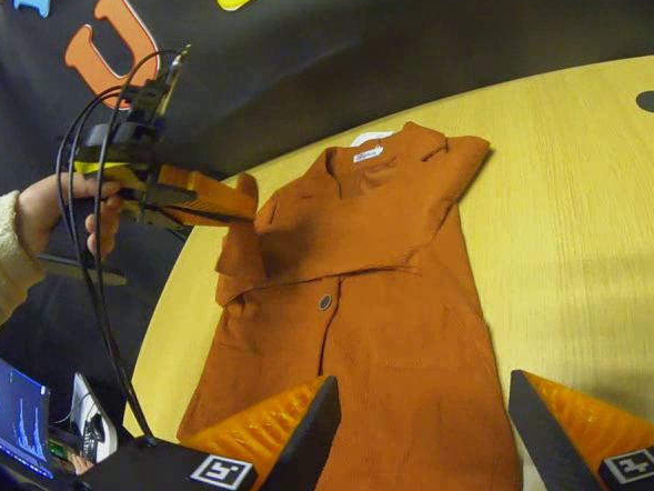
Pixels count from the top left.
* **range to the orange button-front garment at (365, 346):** 34.5 centimetres
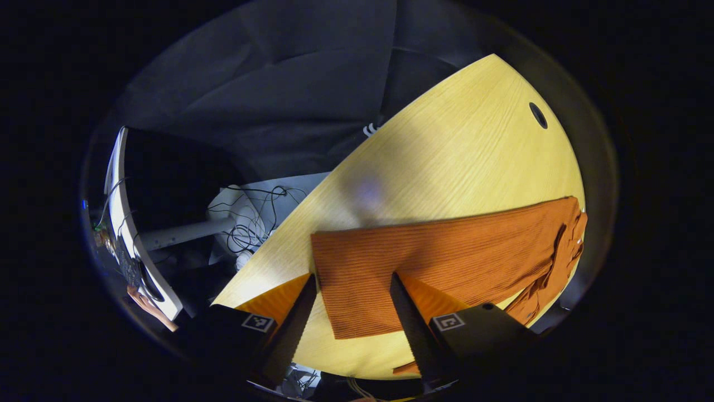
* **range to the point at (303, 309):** 9.8 centimetres
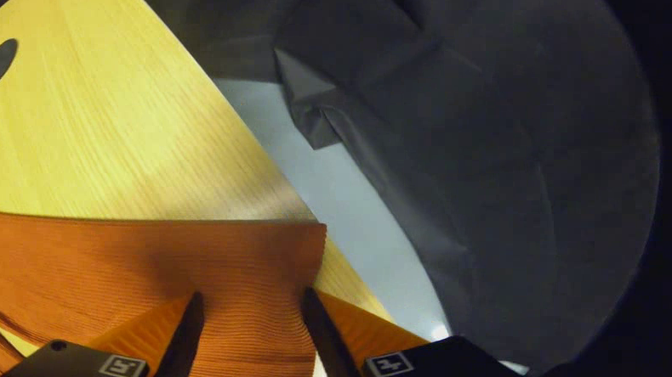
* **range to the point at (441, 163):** 63.5 centimetres
